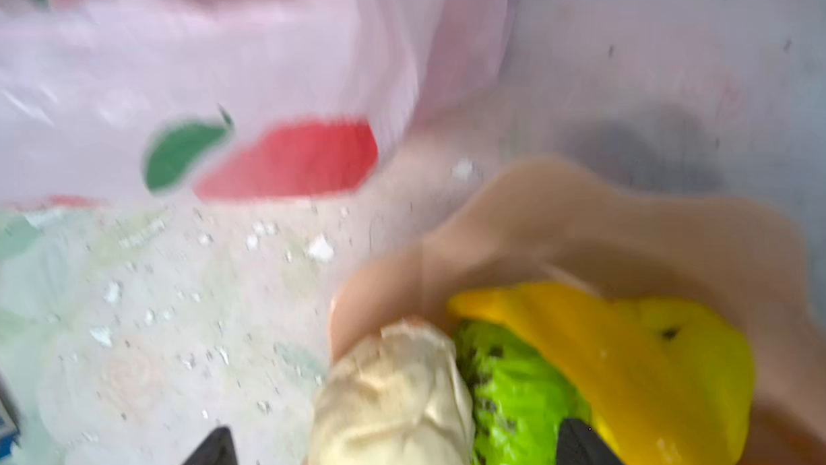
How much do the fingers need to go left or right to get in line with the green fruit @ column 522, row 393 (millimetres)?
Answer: right by 53 mm
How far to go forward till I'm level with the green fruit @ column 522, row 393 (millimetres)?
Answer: 63 mm
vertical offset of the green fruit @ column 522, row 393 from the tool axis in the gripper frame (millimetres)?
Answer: down by 61 mm
